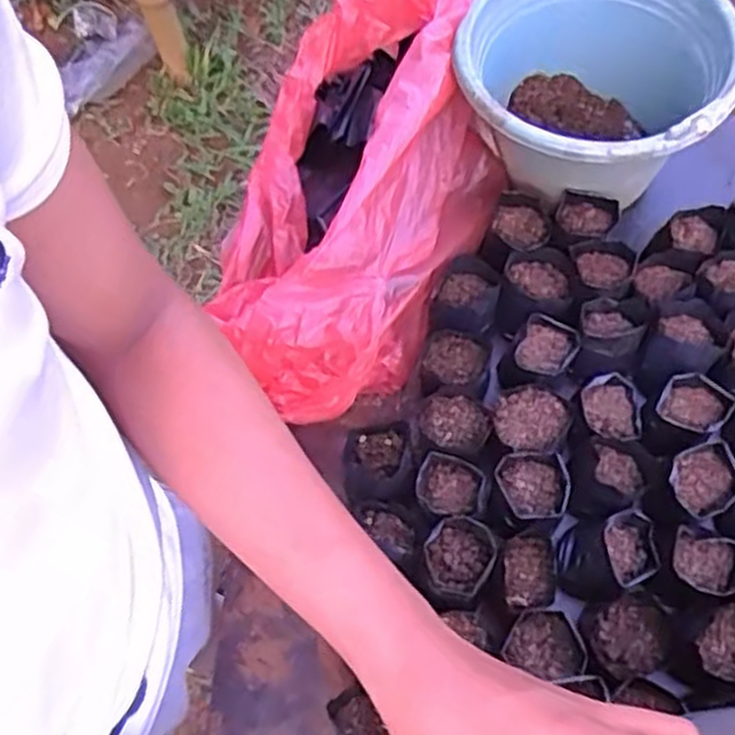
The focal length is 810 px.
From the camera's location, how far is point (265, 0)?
6.573 ft

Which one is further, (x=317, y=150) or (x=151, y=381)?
(x=317, y=150)

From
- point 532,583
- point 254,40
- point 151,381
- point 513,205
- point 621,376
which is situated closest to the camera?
point 151,381

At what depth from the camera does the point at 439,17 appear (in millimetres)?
760

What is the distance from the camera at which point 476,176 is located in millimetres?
807

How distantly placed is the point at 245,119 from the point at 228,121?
0.126 ft

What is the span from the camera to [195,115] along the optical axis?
1807 millimetres

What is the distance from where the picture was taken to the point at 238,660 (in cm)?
67.1

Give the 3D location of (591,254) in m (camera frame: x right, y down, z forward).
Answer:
(0.208, -0.105, 0.752)

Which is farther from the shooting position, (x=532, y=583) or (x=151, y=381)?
(x=532, y=583)

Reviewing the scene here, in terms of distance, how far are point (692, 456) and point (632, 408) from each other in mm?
68

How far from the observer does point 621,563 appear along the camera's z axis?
65.1cm

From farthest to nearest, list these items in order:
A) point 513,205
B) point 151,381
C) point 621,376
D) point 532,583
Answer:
point 513,205, point 621,376, point 532,583, point 151,381

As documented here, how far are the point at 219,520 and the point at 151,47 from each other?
1679 mm

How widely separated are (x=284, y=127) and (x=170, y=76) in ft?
3.952

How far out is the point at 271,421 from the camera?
0.425 metres

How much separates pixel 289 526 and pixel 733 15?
646mm

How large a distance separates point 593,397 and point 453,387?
4.94 inches

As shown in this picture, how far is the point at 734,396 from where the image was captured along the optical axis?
0.687 meters

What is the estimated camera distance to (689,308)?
0.731 meters

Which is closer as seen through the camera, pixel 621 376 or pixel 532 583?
pixel 532 583

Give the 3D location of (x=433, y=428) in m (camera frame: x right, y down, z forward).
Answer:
(0.057, 0.053, 0.701)

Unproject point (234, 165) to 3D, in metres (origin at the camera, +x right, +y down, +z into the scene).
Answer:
(-0.290, -0.439, 1.777)
